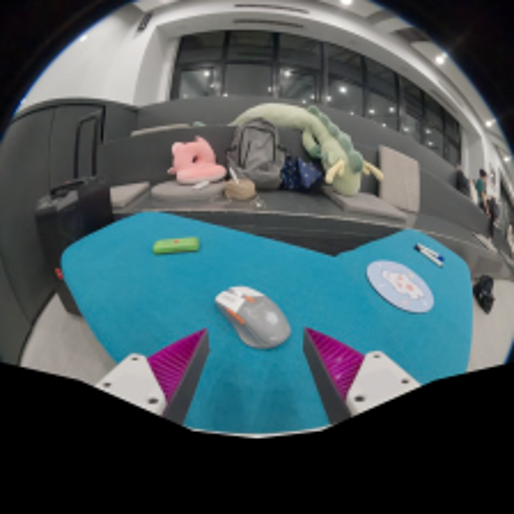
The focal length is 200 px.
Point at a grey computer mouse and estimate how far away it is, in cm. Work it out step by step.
Position in the image: (253, 315)
Edge pixels: (236, 329), (272, 303)
Size in pixels = sqrt((272 - 236)^2 + (329 - 303)^2) = 44 px
True size ≈ 6.0 cm
Distance from the camera = focal length * true size / size in pixels = 200 * 6.0 / 44 = 27.3 cm
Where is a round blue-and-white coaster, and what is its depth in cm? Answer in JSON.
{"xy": [405, 283], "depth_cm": 37.6}
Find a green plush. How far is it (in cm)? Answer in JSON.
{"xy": [322, 143], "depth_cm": 102.1}
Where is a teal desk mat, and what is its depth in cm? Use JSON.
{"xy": [138, 287], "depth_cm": 32.7}
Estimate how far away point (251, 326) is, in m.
0.249
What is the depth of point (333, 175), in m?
0.906
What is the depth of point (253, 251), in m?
0.483
